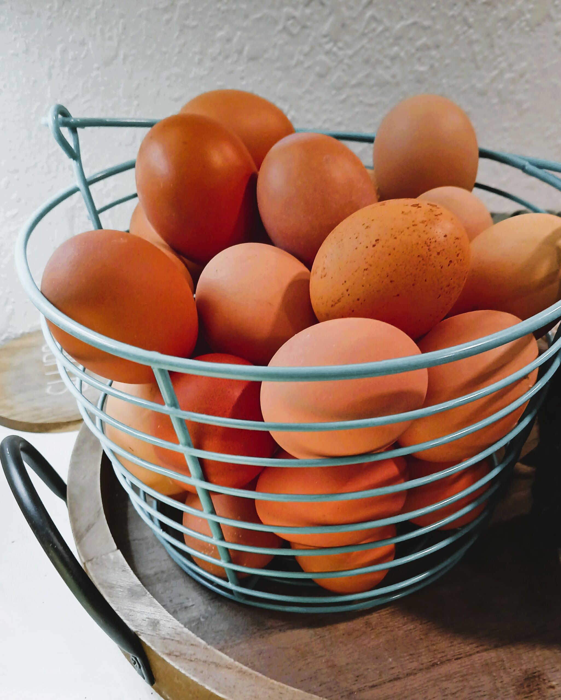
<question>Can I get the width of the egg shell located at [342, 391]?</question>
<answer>44 millimeters.</answer>
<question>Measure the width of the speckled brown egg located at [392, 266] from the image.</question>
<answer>48 millimeters.</answer>
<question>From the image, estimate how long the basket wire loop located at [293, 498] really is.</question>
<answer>143 millimeters.</answer>
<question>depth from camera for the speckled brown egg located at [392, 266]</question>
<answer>230 millimeters.</answer>
